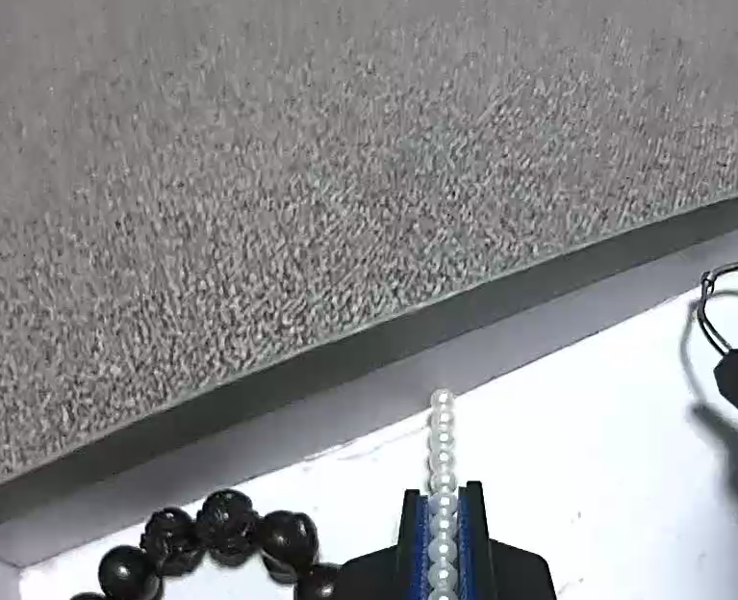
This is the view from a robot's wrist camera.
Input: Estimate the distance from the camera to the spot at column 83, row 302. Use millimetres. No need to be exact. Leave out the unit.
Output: 173
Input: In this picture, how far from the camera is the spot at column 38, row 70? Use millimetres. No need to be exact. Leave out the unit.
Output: 277
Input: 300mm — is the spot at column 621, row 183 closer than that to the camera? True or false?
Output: True.
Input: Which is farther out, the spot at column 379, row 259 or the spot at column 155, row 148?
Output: spot at column 155, row 148
